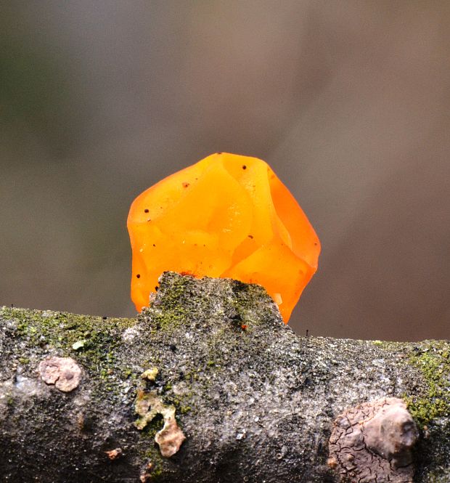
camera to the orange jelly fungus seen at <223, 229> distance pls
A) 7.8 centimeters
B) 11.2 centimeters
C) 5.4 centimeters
B
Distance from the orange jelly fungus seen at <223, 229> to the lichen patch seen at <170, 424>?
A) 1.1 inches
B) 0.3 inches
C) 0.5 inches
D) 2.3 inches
A
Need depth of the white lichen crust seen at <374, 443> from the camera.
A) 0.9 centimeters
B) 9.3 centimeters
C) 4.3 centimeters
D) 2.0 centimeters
B
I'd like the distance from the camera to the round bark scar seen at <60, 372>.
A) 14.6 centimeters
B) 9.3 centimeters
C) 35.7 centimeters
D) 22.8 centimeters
B
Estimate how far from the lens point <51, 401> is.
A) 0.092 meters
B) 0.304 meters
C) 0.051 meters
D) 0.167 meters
A
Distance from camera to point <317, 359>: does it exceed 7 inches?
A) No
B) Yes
A
